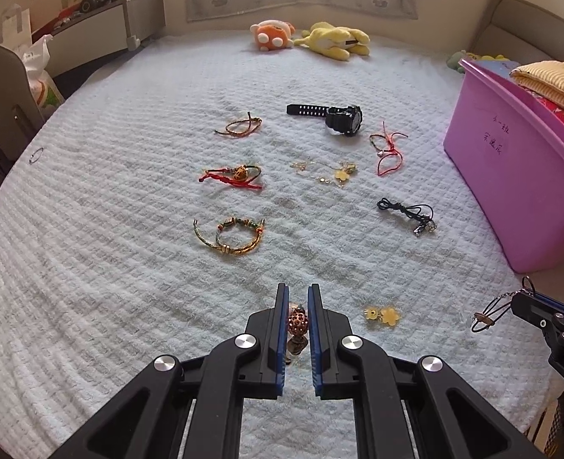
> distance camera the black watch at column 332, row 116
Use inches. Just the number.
15.4
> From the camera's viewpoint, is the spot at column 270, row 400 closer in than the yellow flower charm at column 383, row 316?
yes
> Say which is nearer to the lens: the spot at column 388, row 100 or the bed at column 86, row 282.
bed at column 86, row 282
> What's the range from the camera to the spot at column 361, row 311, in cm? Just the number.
23.5
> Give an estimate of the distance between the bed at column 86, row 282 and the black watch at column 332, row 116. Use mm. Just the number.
423
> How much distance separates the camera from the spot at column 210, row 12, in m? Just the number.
0.863
